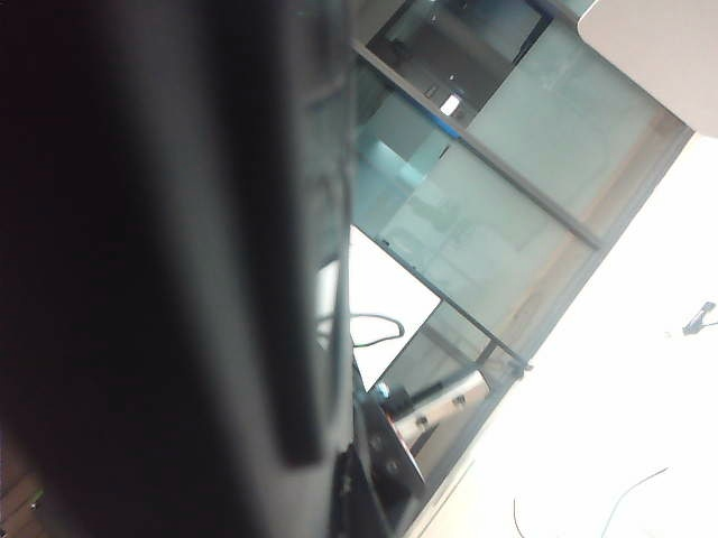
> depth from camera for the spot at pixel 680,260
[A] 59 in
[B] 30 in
B
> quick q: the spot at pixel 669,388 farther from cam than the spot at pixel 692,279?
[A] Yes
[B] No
B
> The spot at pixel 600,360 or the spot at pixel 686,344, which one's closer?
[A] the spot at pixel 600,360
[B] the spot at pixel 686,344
B
